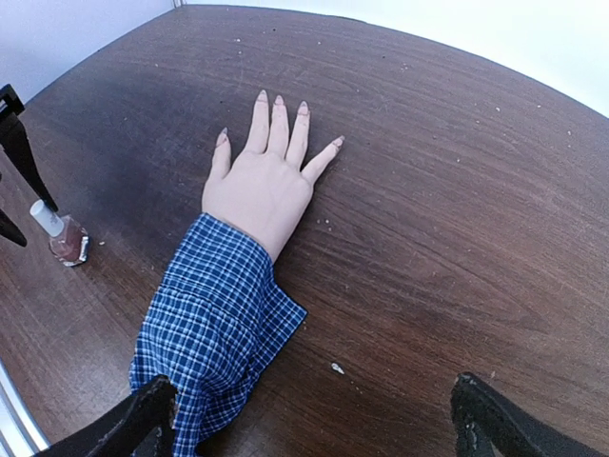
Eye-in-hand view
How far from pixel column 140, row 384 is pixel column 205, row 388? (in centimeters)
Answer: about 3.6 cm
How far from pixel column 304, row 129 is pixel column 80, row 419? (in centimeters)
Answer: about 30.3 cm
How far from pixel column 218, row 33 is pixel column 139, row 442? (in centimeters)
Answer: about 60.8 cm
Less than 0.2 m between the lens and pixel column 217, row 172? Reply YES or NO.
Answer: NO
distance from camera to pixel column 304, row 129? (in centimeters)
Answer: about 28.5 cm
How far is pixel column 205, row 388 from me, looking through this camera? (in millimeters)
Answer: about 146 mm
